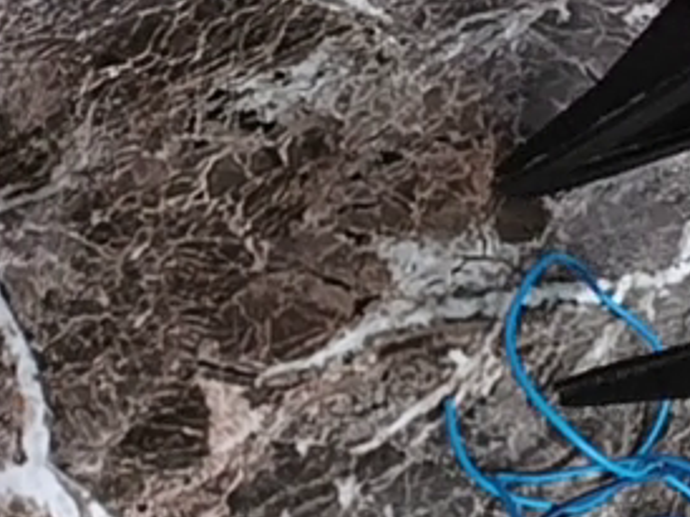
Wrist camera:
**From the camera, how far is the point at <391, 155>?
[A] 19 cm
[B] 36 cm**
[A] 19 cm

**Distance of the point at <459, 266> relative to the point at <414, 513>?
[A] 6 cm
[B] 2 cm
[C] 3 cm
[D] 11 cm**
[A] 6 cm

**So how far away from us is the point at <167, 422> in this picture?
[A] 24 cm
[B] 16 cm**
[B] 16 cm

**If you measured straight from the point at <167, 422> to the point at <391, 155> with a ruler, what would you get?
[A] 8 cm
[B] 5 cm**
[A] 8 cm

